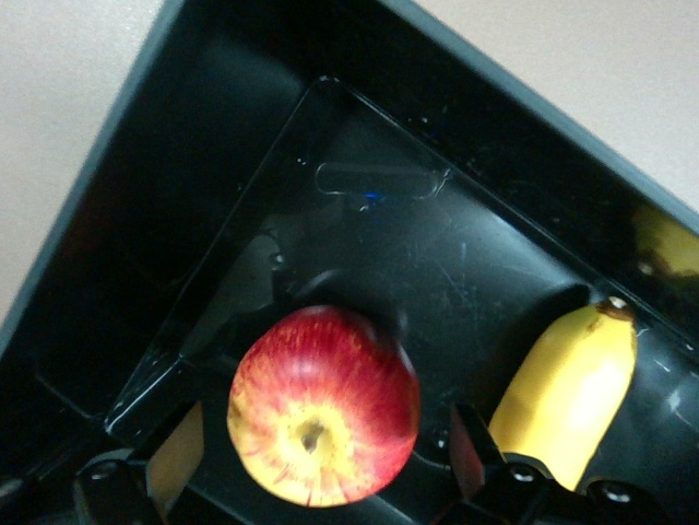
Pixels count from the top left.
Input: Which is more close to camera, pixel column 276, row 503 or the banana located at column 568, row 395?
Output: The banana located at column 568, row 395.
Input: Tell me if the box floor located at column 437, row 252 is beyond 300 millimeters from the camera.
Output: Nope.
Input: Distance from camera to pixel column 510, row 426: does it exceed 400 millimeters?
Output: Nope.
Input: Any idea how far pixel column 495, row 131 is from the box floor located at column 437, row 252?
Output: 86 millimeters.
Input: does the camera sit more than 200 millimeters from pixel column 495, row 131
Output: Nope.
